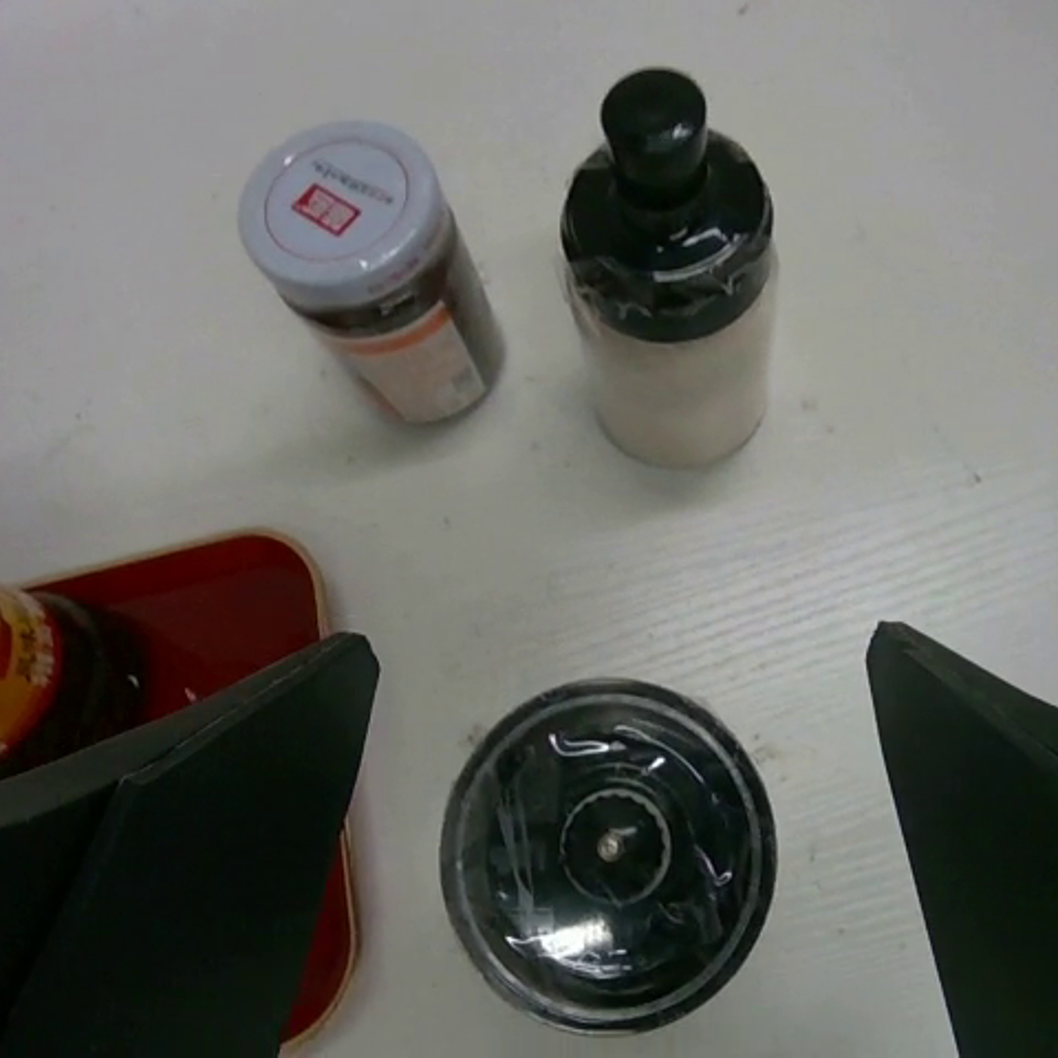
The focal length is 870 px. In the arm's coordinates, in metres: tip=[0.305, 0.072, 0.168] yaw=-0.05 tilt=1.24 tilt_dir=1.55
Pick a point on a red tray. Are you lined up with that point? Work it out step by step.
Red tray: pixel (219, 607)
Where the gripper would land if lowered vertically: (631, 673)
Error right in the image ≈ -0.166 m
Error up in the image ≈ 0.055 m
Image right, in the arm's axes = (cos(yaw), sin(yaw)) = (cos(-0.05), sin(-0.05)) = (0.999, -0.050)
Image up, in the arm's axes = (-sin(yaw), cos(yaw)) = (0.050, 0.999)
Move = error right * image right + error up * image up = -0.166 * (0.999, -0.050) + 0.055 * (0.050, 0.999) = (-0.163, 0.063) m
Target = tip + move = (0.305, 0.072) + (-0.163, 0.063) = (0.142, 0.135) m
Length of the move = sqrt((-0.163)^2 + 0.063^2) = 0.175 m
Lined up (within 0.02 m)? 0.175 >= 0.02, so no
